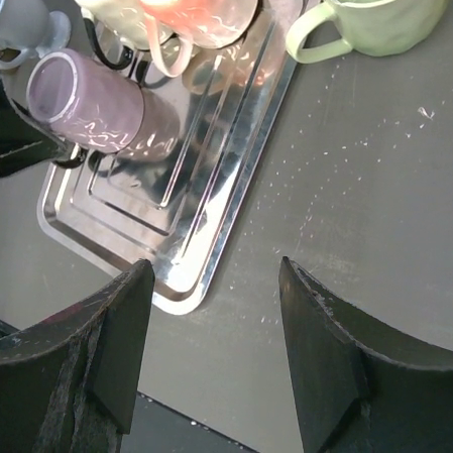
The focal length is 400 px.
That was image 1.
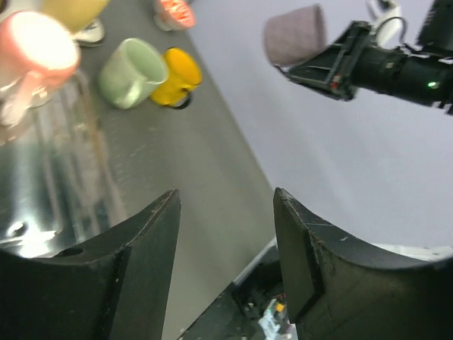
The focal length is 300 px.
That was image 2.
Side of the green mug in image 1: right.
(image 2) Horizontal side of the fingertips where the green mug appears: left
